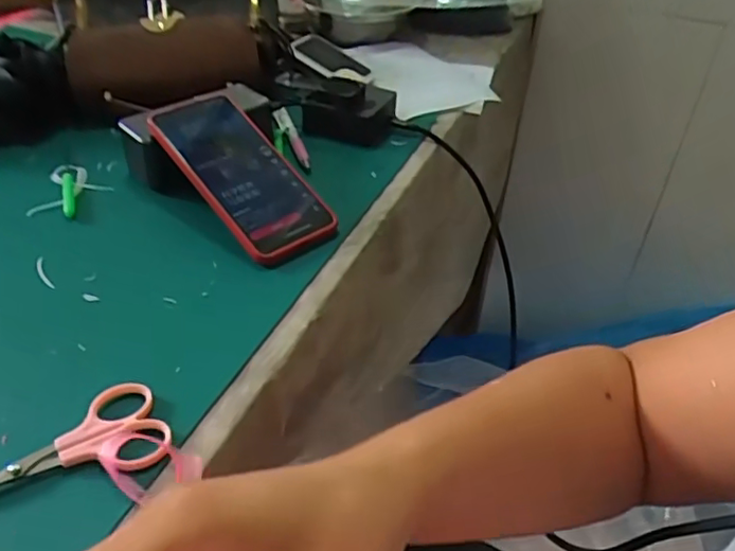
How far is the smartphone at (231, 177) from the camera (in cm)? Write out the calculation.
Edges: (175, 104), (305, 249)
Real span across the line of sight ~ 15.2 cm
Span in the image = sqrt((305 - 175)**2 + (249 - 104)**2) = 195 px
Focal length ~ 640 px
Distance from the camera = focal length * real span / span in the image = 640 * 15.2 / 195 = 49.9 cm
